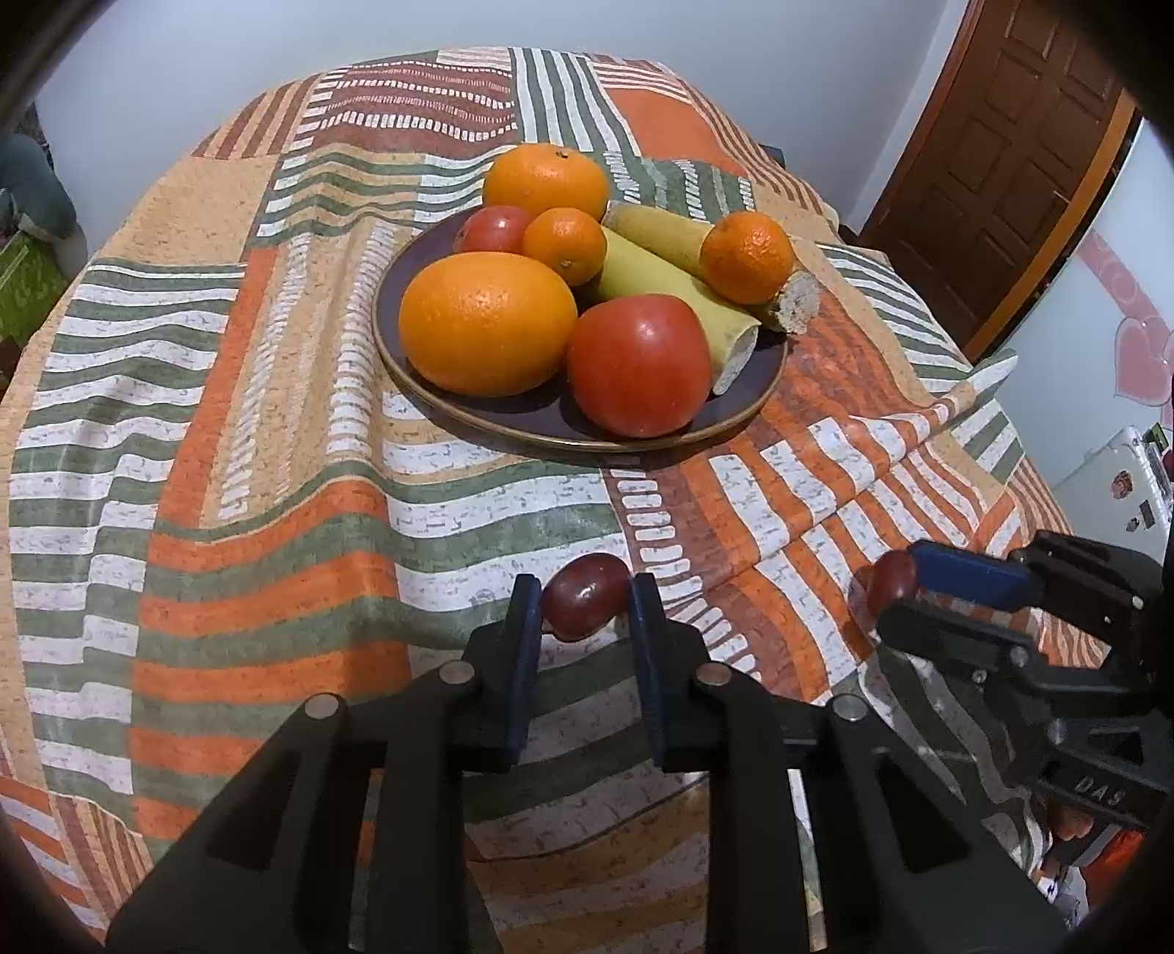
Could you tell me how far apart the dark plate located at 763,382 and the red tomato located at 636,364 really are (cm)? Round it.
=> 8 cm
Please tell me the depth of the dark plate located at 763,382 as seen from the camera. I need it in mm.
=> 174 mm
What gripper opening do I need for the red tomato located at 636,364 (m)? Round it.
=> 0.05 m
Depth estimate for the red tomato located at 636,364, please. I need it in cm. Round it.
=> 13 cm
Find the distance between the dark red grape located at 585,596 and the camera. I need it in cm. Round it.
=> 11 cm
